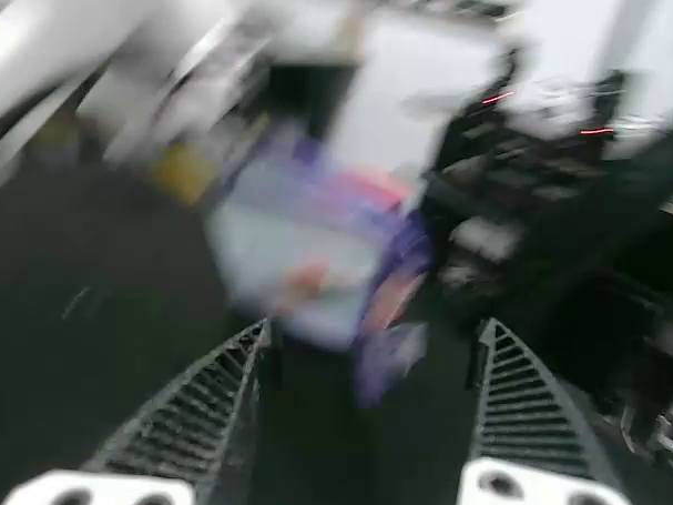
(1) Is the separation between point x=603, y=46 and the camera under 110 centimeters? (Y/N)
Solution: N.
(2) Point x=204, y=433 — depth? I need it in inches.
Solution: ~3.5 inches.
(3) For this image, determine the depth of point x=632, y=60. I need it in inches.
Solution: ~62.7 inches.
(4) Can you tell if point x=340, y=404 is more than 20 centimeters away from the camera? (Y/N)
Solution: Y.
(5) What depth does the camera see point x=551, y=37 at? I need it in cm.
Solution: ~170.2 centimeters.
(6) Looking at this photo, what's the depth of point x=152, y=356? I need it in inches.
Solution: ~14.8 inches.
